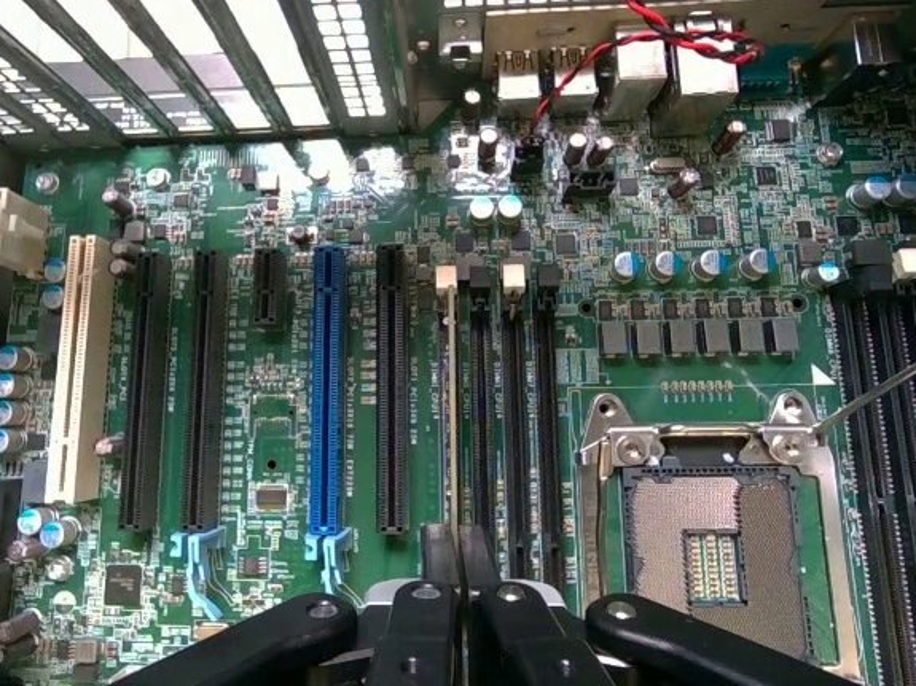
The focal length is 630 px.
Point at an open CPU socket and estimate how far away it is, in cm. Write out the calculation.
Position in the image: (712, 535)
Edge pixels: (582, 537), (841, 532)
Size in pixels = √((841 - 582)² + (537 - 532)²) = 259 px
Actual size ≈ 7.6 cm
Distance from the camera = focal length × actual size / size in pixels = 630 × 7.6 / 259 = 18.5 cm
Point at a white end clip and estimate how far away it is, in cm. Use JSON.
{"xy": [446, 277], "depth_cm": 18.9}
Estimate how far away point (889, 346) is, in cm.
19.0
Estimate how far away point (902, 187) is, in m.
0.194
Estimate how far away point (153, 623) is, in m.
0.195
